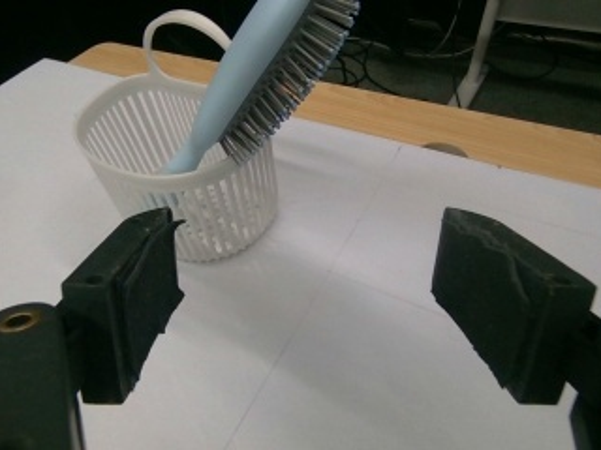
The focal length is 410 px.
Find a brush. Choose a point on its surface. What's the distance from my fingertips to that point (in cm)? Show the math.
Where the fingertips would meet: at (305, 248), depth ≈ 11.2 cm
Brush: at (290, 38), depth ≈ 17.3 cm
Forward = object depth - fingertip depth = 17.3 - 11.2 = 6.1 cm
Right of the fingertips ≈ -0.2 cm
Down from the fingertips ≈ -8.6 cm
Distance = √(forward² + right² + down²) = √(6.1² + (-0.2)² + (-8.6)²) = 10.5 cm
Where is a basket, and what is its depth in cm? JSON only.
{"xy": [134, 120], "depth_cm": 32.4}
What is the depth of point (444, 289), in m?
0.099
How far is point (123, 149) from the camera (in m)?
0.324
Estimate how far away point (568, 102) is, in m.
1.484
